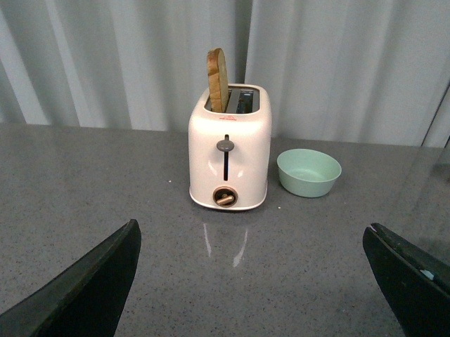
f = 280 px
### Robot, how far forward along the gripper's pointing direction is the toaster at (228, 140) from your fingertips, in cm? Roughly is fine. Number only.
28

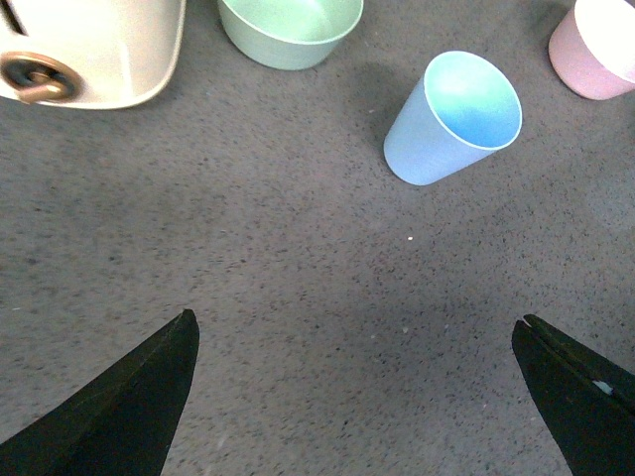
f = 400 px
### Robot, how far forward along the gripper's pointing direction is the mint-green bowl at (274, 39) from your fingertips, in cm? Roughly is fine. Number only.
23

